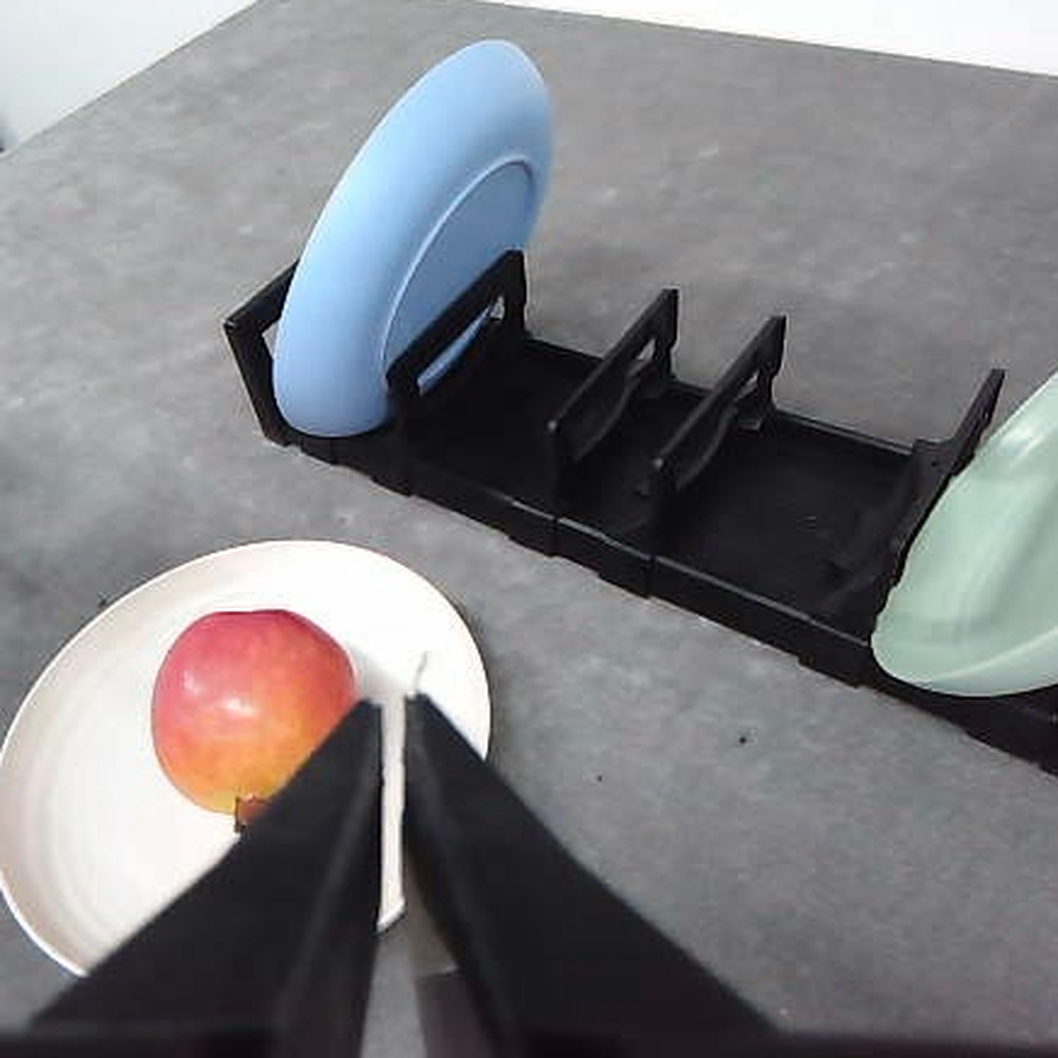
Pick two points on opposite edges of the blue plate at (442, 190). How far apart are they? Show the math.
True size: about 18.0 cm
Opposite edges: (279, 401), (537, 76)
Size in the image = sqrt((537 - 279)^2 + (401 - 76)^2) = 415 px
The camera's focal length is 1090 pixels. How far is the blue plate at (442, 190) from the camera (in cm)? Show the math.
Distance from the camera = focal length * true size / size in the image = 1090 * 18.0 / 415 = 47.3 cm
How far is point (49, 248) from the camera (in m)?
0.794
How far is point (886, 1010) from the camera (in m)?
0.342
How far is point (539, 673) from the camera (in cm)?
45.6
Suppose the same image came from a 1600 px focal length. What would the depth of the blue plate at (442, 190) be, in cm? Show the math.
Distance from the camera = focal length * true size / size in the image = 1600 * 18.0 / 415 = 69.4 cm
